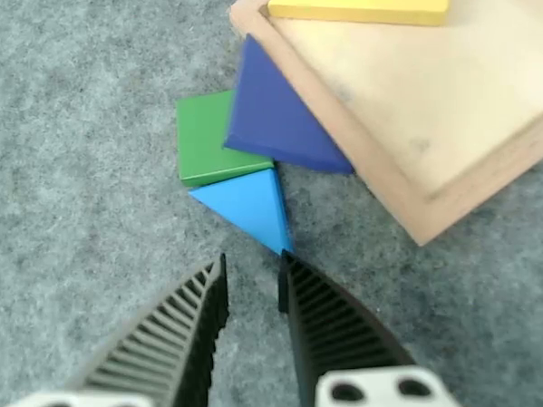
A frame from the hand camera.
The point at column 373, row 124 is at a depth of 13.8 centimeters.
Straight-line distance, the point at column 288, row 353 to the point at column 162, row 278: 5.1 centimeters.
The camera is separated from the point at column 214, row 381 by 13.4 centimeters.
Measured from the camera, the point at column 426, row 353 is 12.7 centimeters away.
